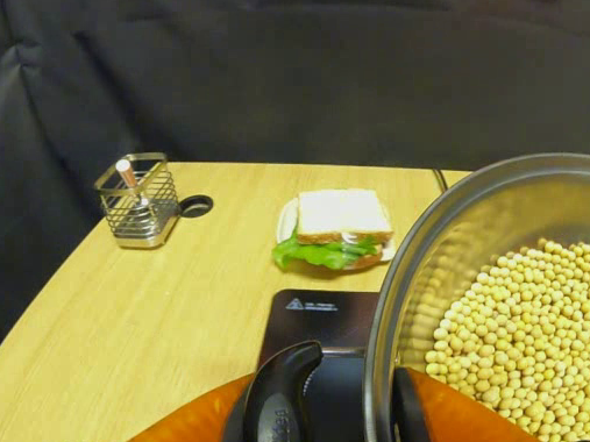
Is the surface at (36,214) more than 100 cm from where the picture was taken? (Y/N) N
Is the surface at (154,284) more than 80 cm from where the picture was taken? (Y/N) N
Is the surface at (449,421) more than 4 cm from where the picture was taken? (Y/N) Y
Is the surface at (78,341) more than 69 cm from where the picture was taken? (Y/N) N
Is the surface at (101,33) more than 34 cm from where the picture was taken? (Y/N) Y
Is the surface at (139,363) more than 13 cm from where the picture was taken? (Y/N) Y
